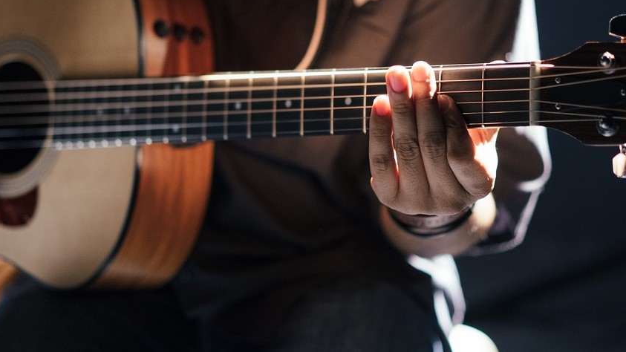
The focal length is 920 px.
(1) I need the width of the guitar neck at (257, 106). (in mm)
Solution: Around 47 millimeters across.
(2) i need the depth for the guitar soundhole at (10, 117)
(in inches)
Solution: It's about 32.9 inches away.
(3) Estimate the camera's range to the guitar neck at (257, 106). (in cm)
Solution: It's 70.9 centimeters away.
